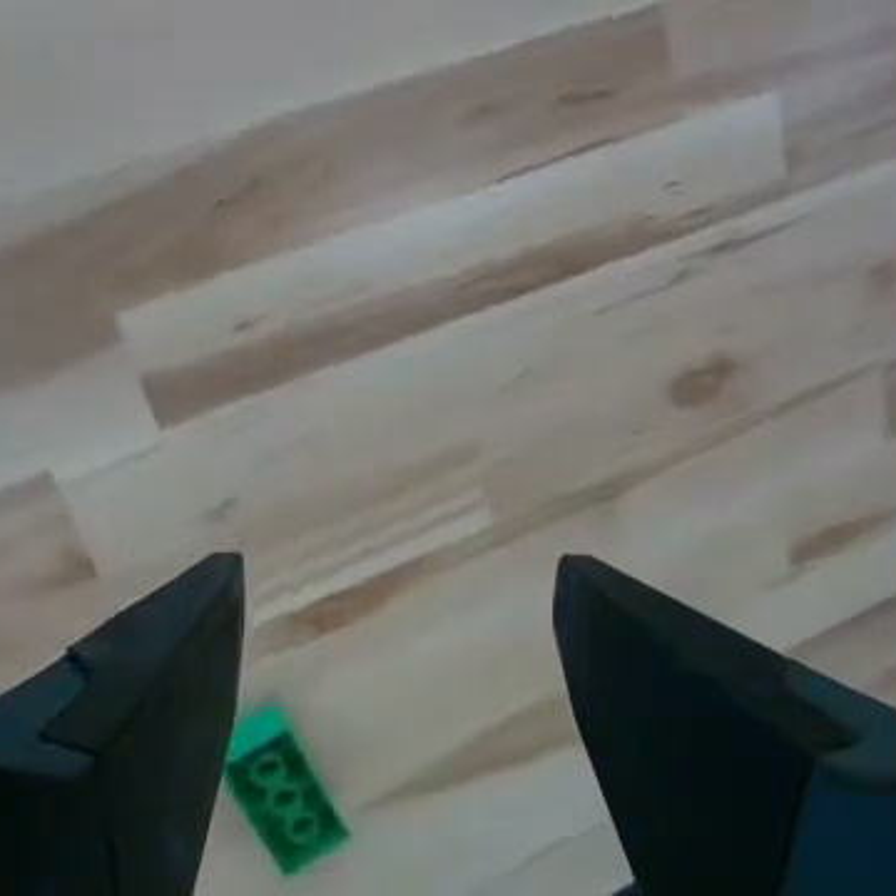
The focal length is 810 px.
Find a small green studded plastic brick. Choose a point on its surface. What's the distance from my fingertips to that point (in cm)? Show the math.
Where the fingertips would meet: pixel (413, 597), depth ≈ 11.0 cm
Small green studded plastic brick: pixel (270, 775), depth ≈ 32.8 cm
Ahead = object depth − fingertip depth = 32.8 − 11.0 = 21.8 cm
Right of the fingertips ≈ -3.8 cm
Down from the fingertips ≈ 11.1 cm
Total distance = √(ahead² + right² + down²) = √(21.8² + (-3.8)² + 11.1²) = 24.8 cm
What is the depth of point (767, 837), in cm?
6.4
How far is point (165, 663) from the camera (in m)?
0.07
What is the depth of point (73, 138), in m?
0.26
